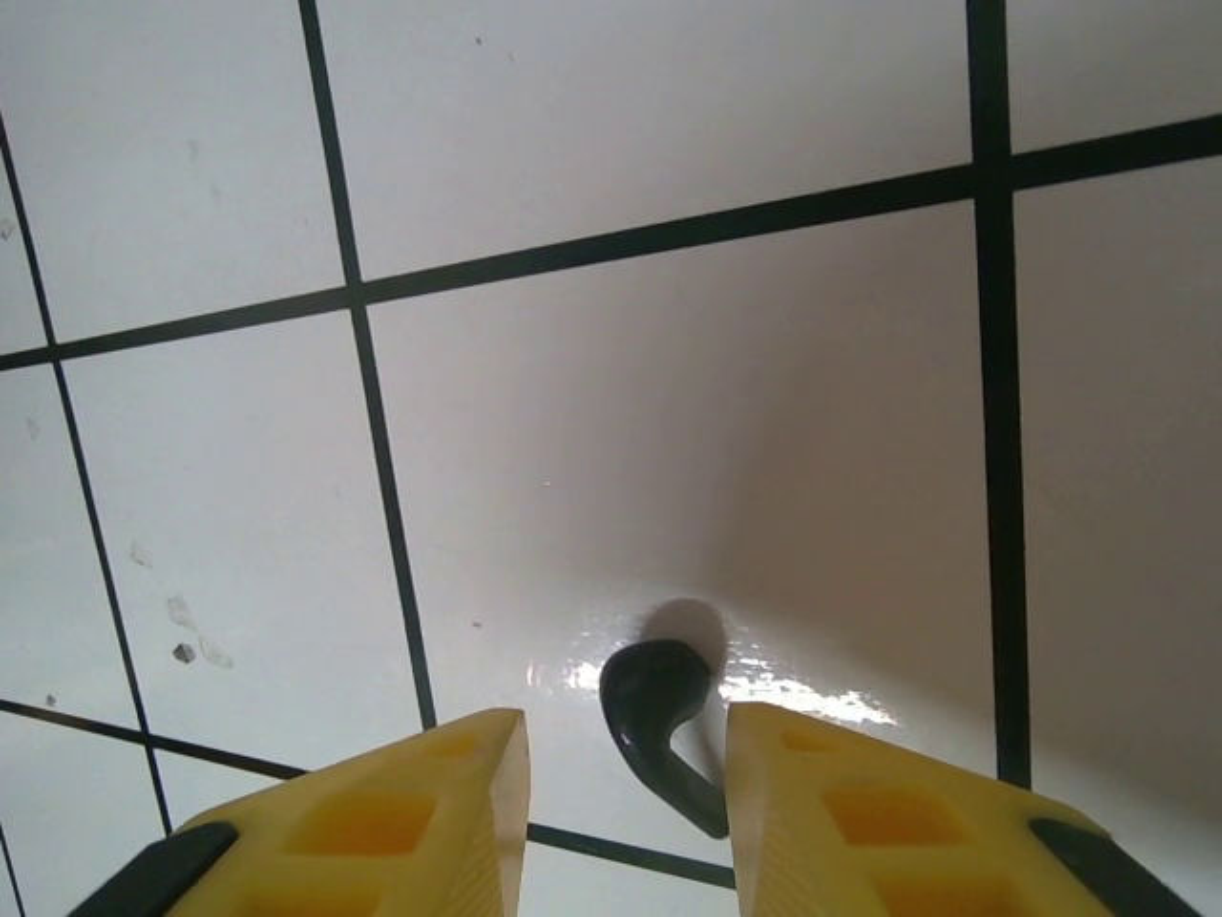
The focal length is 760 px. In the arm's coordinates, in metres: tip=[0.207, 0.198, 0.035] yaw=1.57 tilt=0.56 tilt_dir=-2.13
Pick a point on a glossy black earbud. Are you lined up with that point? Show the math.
Glossy black earbud: pixel (655, 682)
Spot straight below the gripper: (689, 679)
Gap right in the image ~ -0.005 m
Gap up in the image ~ -0.001 m
Image right, in the arm's axes = (cos(yaw), sin(yaw)) = (cos(1.57), sin(1.57)) = (0.001, 1.000)
Image up, in the arm's axes = (-sin(yaw), cos(yaw)) = (-1.000, 0.001)
Move = gap right * image right + gap up * image up = -0.005 * (0.001, 1.000) + (-0.001) * (-1.000, 0.001) = (0.001, -0.005) m
New position = tip + move = (0.207, 0.198) + (0.001, -0.005) = (0.208, 0.193) m
Distance to move = sqrt(0.001**2 + (-0.005)**2) = 0.005 m
Lined up (within 0.02 m)? 0.005 < 0.02, so yes
